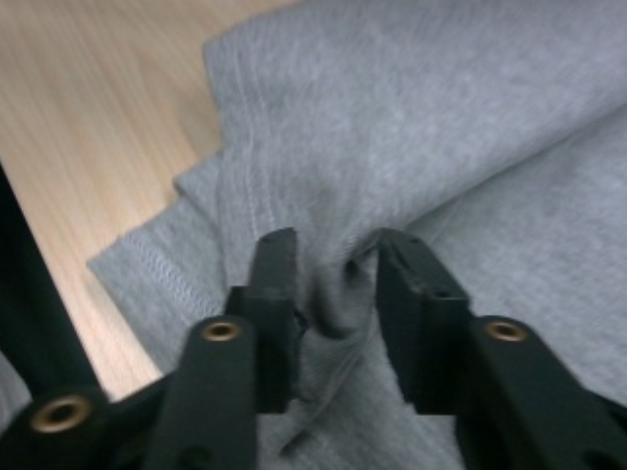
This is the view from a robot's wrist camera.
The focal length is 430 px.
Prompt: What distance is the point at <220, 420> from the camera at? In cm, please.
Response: 5.1

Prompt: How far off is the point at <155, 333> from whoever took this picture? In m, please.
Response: 0.127

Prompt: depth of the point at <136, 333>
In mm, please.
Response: 128

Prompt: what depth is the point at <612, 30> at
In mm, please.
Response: 168

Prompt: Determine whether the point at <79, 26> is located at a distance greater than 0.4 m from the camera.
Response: No

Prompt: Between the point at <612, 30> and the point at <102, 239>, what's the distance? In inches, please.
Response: 8.1

